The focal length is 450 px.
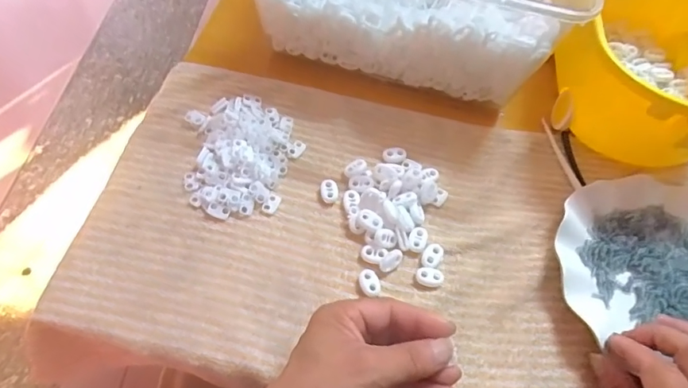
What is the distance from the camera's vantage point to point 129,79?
1116 mm

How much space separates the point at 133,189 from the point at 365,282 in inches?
8.49

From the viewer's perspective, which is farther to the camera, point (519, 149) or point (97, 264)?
point (519, 149)

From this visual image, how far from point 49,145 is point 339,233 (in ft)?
3.02

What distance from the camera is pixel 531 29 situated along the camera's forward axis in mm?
380

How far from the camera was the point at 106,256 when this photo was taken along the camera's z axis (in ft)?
1.18

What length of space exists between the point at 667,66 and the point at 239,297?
0.50m

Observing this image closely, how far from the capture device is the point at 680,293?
36.5cm

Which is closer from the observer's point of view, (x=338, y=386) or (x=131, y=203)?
(x=338, y=386)

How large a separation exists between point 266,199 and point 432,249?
148mm

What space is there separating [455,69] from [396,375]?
28.7cm

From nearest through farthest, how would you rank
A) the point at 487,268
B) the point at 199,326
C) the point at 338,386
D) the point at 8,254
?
the point at 338,386, the point at 199,326, the point at 487,268, the point at 8,254

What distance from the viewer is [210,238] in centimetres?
37.1

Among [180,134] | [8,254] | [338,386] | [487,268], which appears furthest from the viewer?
[8,254]

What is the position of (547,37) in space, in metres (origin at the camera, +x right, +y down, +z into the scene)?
(0.172, -0.132, 0.379)

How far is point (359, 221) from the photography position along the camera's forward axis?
0.38 meters

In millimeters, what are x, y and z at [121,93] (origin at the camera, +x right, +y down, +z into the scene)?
(-550, -248, 1106)

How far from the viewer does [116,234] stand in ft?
1.19

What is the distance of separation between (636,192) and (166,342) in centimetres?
41.6

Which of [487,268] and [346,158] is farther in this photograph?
[346,158]

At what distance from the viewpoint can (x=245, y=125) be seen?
0.42 metres

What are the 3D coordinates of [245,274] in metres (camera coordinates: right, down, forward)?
(-0.079, 0.064, 0.359)

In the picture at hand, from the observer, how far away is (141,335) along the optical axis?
33.1 centimetres
